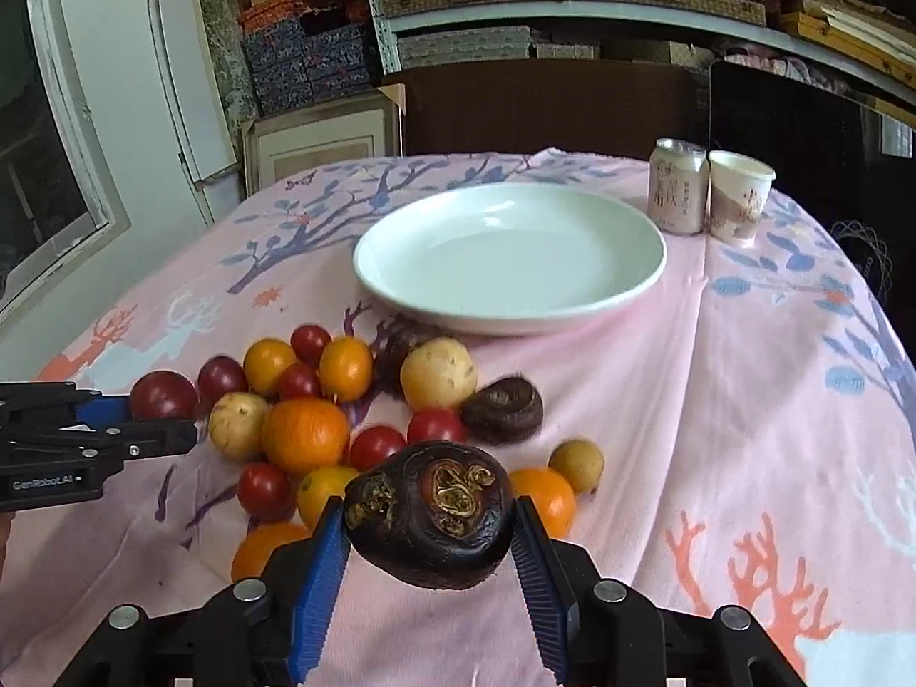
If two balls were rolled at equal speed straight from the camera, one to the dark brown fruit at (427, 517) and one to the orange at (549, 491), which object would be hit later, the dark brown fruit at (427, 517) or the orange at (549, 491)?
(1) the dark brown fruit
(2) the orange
2
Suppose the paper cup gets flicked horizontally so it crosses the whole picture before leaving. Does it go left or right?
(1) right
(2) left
2
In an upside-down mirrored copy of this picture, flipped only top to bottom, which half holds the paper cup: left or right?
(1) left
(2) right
2
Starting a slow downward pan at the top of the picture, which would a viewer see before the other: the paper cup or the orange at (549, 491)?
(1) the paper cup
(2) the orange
1
